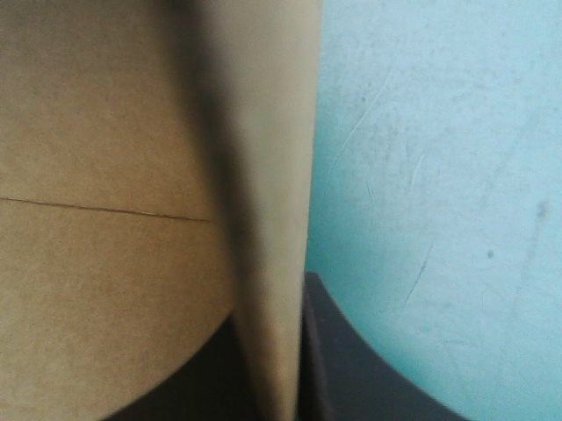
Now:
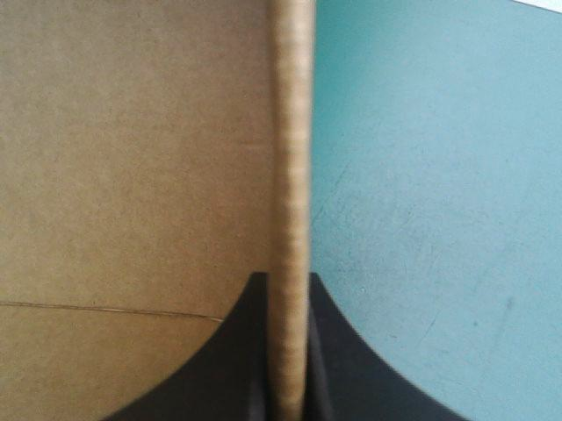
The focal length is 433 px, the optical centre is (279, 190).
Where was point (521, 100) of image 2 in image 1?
out of view
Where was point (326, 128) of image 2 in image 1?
out of view
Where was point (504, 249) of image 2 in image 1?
[525, 124]
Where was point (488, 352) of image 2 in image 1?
[513, 291]
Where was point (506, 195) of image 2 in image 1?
[521, 26]
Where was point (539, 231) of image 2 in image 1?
out of view
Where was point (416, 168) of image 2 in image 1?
[364, 16]
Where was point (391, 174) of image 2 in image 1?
[324, 38]
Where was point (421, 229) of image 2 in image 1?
[386, 122]
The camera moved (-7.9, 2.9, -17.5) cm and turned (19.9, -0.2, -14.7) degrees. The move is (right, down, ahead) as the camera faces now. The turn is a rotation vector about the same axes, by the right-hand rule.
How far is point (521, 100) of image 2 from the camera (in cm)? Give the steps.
Match in image 1: out of view, so can't triangulate
Depth by eye ≈ 47.7 cm
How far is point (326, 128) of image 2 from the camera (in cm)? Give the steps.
Match in image 1: out of view, so can't triangulate
Depth by eye ≈ 49.0 cm
